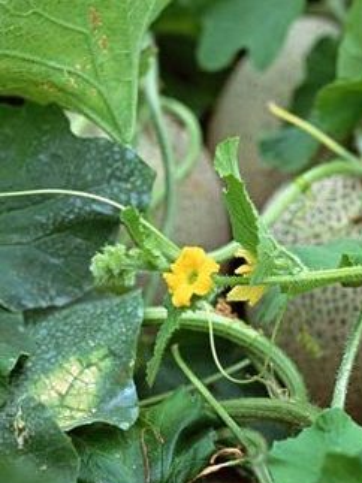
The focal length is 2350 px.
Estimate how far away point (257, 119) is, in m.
1.438
